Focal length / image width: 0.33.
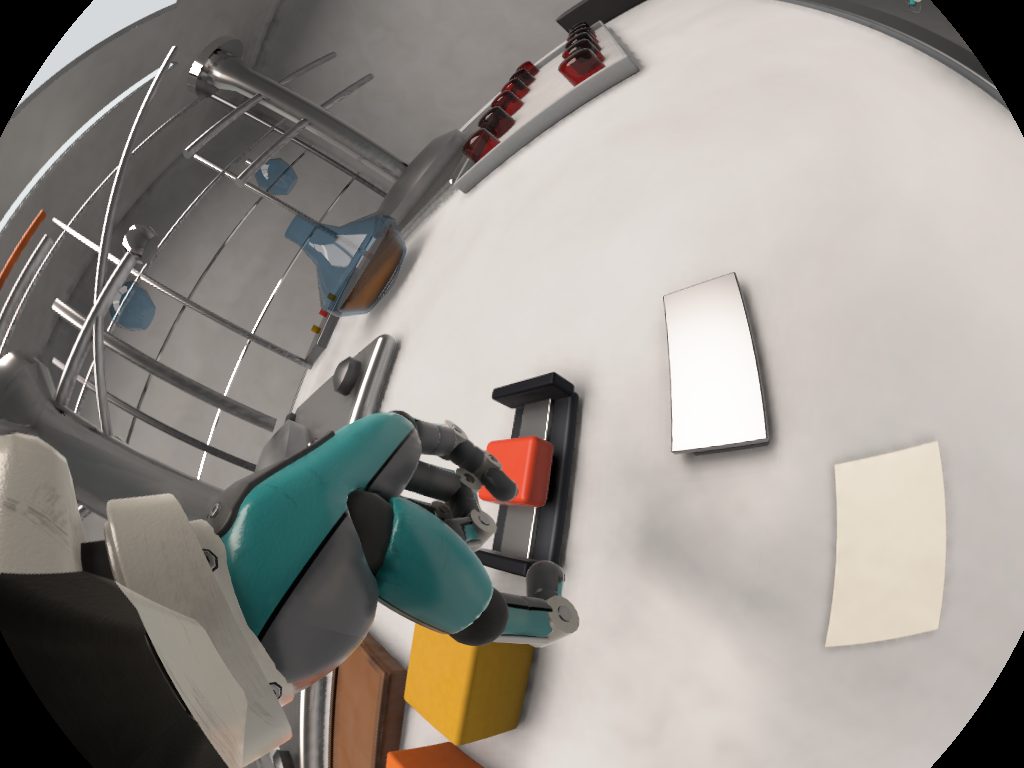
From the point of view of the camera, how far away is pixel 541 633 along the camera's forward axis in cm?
6.5

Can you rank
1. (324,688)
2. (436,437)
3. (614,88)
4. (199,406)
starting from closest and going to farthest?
(436,437) → (324,688) → (614,88) → (199,406)

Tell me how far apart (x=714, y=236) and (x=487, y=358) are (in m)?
0.202

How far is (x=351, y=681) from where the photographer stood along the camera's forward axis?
0.702ft

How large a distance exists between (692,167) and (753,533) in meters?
0.249

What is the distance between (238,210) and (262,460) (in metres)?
3.988

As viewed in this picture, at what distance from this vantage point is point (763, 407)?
0.360 feet

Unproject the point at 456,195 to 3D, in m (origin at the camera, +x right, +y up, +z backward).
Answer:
(-0.126, 0.428, -0.690)

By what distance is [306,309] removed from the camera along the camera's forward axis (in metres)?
3.207

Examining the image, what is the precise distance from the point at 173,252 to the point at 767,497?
14.278 ft

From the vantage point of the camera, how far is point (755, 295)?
13.8 centimetres

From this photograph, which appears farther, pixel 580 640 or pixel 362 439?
pixel 580 640

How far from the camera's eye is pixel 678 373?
14.5 cm

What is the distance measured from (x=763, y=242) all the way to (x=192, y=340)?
3.865 m

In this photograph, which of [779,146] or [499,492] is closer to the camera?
[499,492]

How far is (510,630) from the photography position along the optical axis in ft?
0.199

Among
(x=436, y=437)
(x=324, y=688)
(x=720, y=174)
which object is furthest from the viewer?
(x=324, y=688)

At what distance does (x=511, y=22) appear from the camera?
1.990m

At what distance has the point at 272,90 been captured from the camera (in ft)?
2.142

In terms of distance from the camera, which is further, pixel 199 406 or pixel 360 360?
pixel 199 406

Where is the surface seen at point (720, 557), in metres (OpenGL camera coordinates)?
(0.084, -0.070, -0.108)

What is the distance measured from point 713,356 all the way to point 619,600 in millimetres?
119

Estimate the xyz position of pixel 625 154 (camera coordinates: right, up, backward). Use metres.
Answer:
(0.112, 0.226, -0.272)
